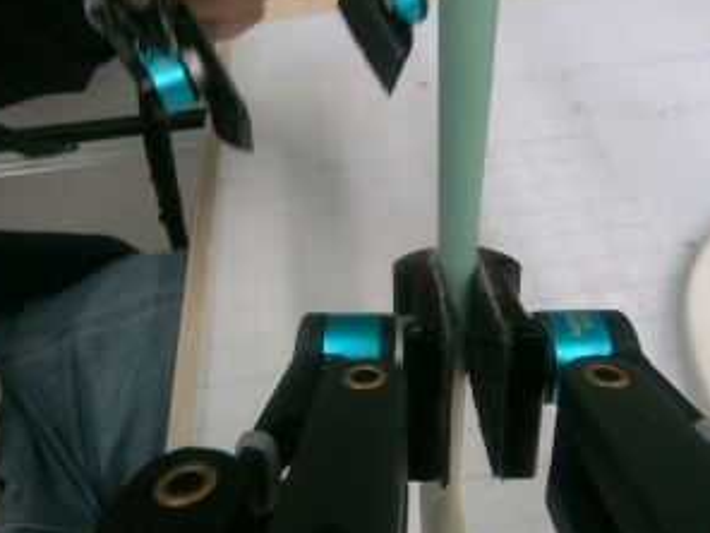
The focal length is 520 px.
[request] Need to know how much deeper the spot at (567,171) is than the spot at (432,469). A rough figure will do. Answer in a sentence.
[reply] My estimate is 22 cm.
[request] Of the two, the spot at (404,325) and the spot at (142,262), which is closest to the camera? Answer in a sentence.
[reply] The spot at (404,325) is closer.
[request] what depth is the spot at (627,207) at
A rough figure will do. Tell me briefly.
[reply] Somewhere near 28 cm.
